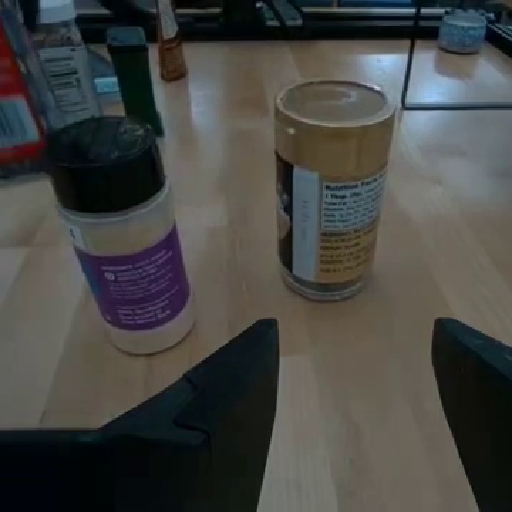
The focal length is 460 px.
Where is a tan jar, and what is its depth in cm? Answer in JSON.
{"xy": [336, 188], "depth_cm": 22.4}
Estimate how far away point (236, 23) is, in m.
0.642
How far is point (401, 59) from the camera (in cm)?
61.5
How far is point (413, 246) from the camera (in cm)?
31.8
